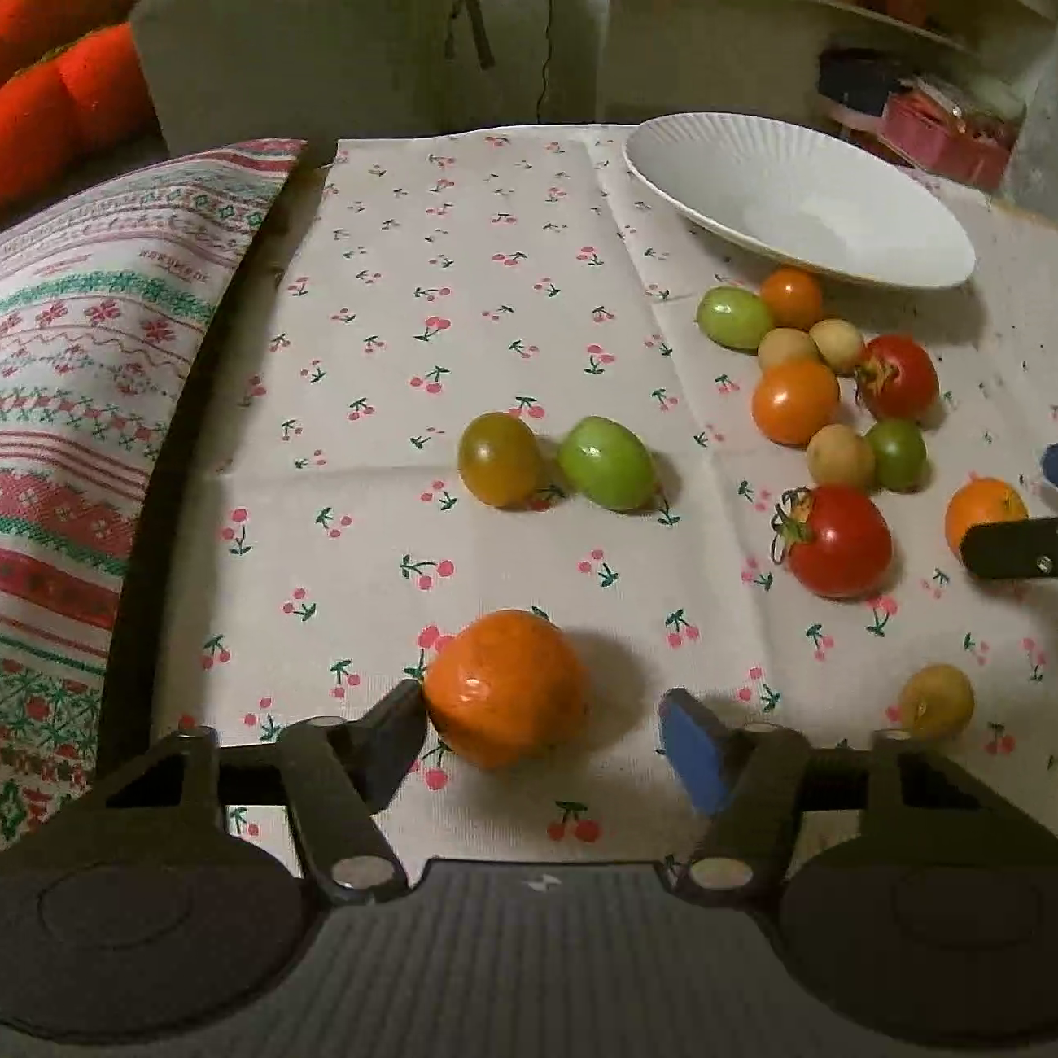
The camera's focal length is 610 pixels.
1. open gripper how much for the green fruit at (604, 461) (inches)? Return JSON.
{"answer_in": 1.3}
2. please estimate depth for the cherry-print cloth
In inches, please. Return JSON.
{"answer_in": 11.5}
